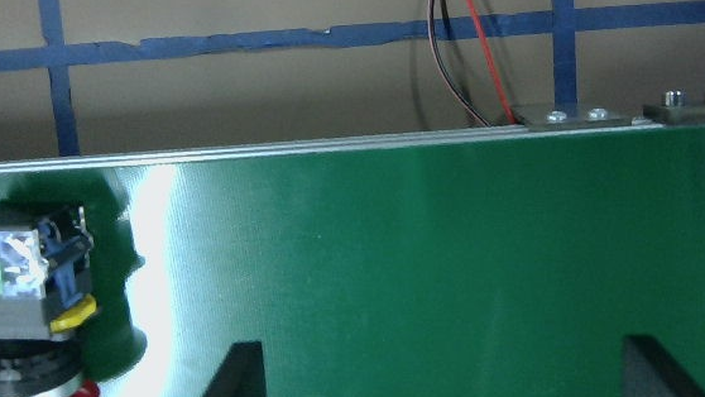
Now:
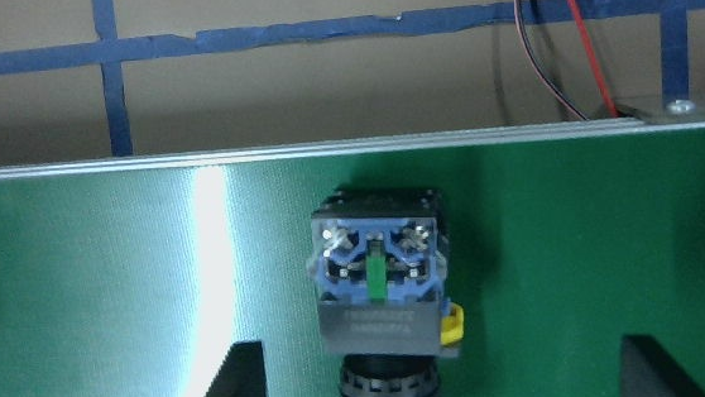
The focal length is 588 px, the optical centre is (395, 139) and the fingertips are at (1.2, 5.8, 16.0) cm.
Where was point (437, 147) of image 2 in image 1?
[359, 151]
